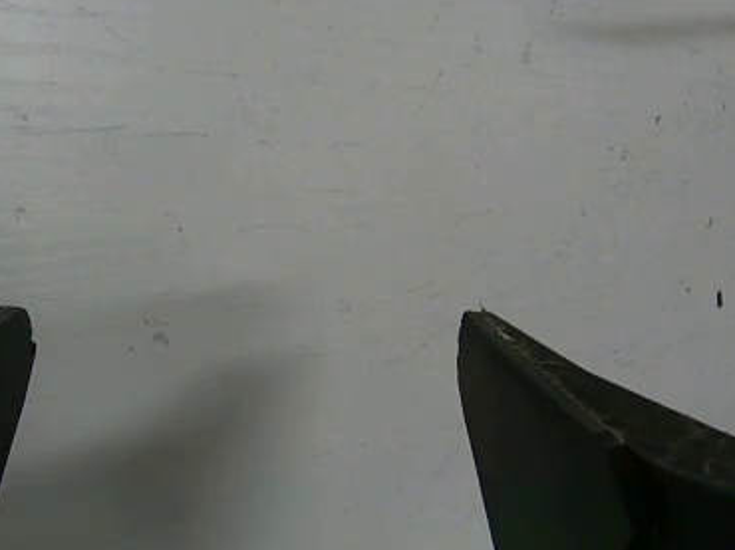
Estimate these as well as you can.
1. Distance from camera: which is greater, the surface at (376, 18) or the surface at (167, 195)?
[1] the surface at (167, 195)
[2] the surface at (376, 18)
[2] the surface at (376, 18)
2. I'd like to know the distance between the surface at (275, 545) and the surface at (72, 302).
[1] 18 cm
[2] 6 cm
[3] 9 cm
[4] 12 cm
[3] 9 cm
3. Which is closer to where the photo was taken from, the surface at (275, 545) or the surface at (86, 445)?
[1] the surface at (86, 445)
[2] the surface at (275, 545)
[1] the surface at (86, 445)
4. Can you tell if the surface at (72, 302) is closer to the camera than the surface at (539, 334)?
[1] Yes
[2] No
[1] Yes
5. What is the true 3D distance from the surface at (86, 445) to the surface at (539, 334)?
[1] 16 cm
[2] 9 cm
[1] 16 cm
